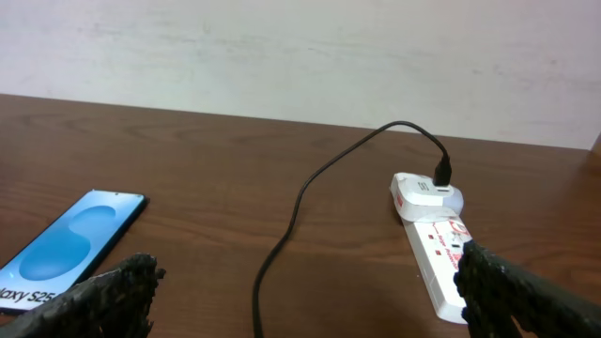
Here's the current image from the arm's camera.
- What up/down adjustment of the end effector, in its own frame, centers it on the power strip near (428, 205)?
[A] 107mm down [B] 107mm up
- [A]
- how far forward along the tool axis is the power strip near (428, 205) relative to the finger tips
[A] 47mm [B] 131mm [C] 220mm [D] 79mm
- [C]
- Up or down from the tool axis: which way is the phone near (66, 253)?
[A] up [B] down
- [B]
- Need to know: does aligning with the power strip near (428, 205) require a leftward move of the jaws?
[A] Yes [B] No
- [B]
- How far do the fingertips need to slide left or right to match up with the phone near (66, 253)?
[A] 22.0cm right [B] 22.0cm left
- [B]
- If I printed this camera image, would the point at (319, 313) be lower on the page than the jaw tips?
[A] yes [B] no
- [A]
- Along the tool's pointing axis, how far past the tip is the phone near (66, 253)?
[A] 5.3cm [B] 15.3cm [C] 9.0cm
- [B]
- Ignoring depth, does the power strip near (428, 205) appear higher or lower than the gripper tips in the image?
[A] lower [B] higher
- [B]
